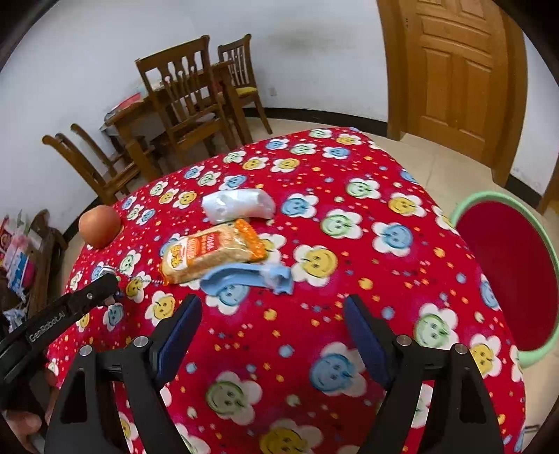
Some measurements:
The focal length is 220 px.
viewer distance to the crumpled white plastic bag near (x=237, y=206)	20.0 centimetres
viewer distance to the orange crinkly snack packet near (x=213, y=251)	17.3 centimetres
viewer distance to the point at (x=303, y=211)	21.0 centimetres
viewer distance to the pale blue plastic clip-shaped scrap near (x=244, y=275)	17.0 centimetres
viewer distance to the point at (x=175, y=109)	87.8 centimetres
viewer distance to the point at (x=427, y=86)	92.7 centimetres
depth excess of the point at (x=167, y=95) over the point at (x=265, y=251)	61.7 centimetres
